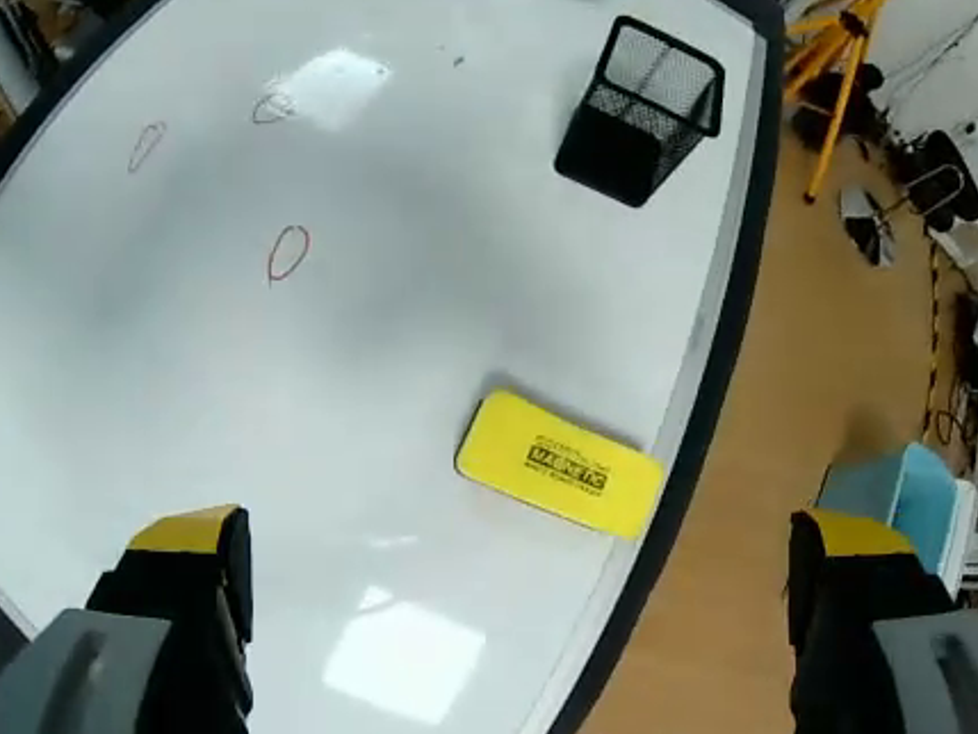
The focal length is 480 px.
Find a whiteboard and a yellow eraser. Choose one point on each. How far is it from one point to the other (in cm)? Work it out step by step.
Whiteboard: at (288, 231), depth ≈ 27.3 cm
Yellow eraser: at (525, 452), depth ≈ 23.9 cm
Gap across the image ≈ 19.1 cm
Depth gap = 27.3 - 23.9 = 3.4 cm
Straight-line distance = √(gap across the image² + depth gap²) = √(19.1² + 3.4²) = 19.4 cm
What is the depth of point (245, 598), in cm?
7.0
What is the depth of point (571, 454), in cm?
24.3
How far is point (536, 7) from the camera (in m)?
0.386
